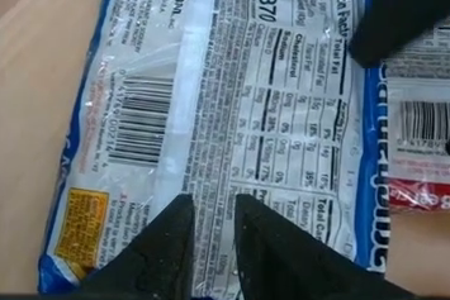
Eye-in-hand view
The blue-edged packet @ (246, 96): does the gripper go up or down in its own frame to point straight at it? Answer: Up
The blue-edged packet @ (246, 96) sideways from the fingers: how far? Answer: Right 15 millimeters
